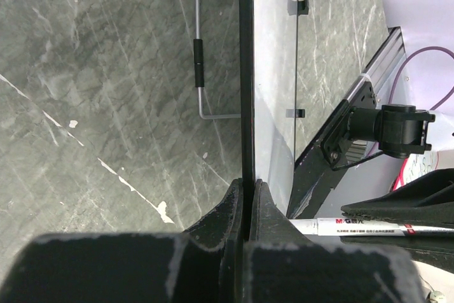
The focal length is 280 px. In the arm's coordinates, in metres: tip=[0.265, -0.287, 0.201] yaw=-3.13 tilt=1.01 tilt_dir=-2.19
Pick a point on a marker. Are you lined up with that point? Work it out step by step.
Marker: pixel (325, 226)
Spot straight below the gripper: (135, 152)
Offset right in the picture ~ 0.030 m
Offset up in the picture ~ -0.022 m
Picture right, in the arm's axes = (cos(yaw), sin(yaw)) = (cos(-3.13), sin(-3.13)) = (-1.000, -0.012)
Picture up, in the arm's axes = (-sin(yaw), cos(yaw)) = (0.012, -1.000)
Move = offset right * picture right + offset up * picture up = 0.030 * (-1.000, -0.012) + (-0.022) * (0.012, -1.000) = (-0.030, 0.022) m
New position = tip + move = (0.265, -0.287) + (-0.030, 0.022) = (0.235, -0.265) m
Distance to move = sqrt((-0.030)**2 + 0.022**2) = 0.037 m
Lined up (within 0.02 m)? 0.037 >= 0.02, so no
